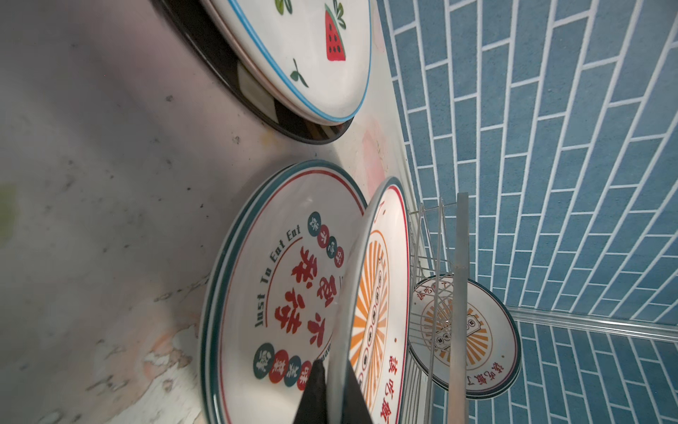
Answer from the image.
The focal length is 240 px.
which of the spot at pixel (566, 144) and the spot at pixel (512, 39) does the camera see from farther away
the spot at pixel (566, 144)
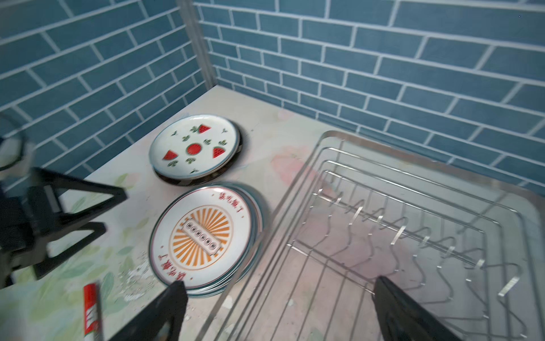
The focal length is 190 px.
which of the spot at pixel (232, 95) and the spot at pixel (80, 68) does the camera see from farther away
the spot at pixel (232, 95)
